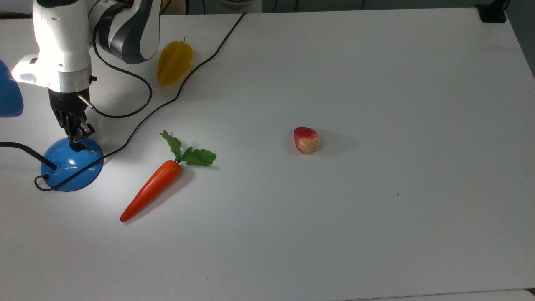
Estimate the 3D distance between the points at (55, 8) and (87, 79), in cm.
14.9
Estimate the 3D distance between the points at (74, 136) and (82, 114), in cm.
7.2
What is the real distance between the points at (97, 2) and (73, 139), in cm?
30.7
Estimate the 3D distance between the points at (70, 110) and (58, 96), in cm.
3.7
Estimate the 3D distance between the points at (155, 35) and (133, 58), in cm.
6.2
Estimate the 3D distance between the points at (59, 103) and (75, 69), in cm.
9.1
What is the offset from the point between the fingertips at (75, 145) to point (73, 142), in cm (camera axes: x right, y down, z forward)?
0.6, -0.7, -2.0
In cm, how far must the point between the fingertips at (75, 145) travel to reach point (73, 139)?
3.3
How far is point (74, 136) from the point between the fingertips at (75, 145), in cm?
5.8
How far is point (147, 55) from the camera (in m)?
0.72
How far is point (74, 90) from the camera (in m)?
0.71
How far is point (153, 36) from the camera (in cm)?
71.0
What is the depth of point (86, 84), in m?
0.72
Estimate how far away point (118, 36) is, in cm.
68.1
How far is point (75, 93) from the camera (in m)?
0.75
